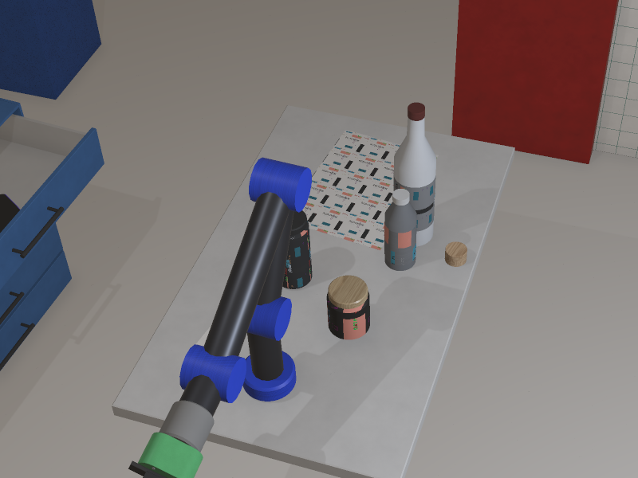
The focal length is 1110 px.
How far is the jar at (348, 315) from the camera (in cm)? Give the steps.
Actual size ≈ 11.2 cm
Edge pixels: (348, 276), (348, 339)
Apparent size = 339 - 276 = 63 px
Distance = focal length × actual size / apparent size = 1110 × 11.2 / 63 = 197.3 cm
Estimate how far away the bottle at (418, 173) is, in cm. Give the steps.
Actual size ≈ 7.2 cm
Edge pixels: (394, 173), (435, 174)
Apparent size = √((435 - 394)² + (174 - 173)²) = 41 px
Distance = focal length × actual size / apparent size = 1110 × 7.2 / 41 = 194.9 cm
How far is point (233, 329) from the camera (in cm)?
162.0
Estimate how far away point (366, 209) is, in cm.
215.9
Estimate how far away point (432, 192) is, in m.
2.01
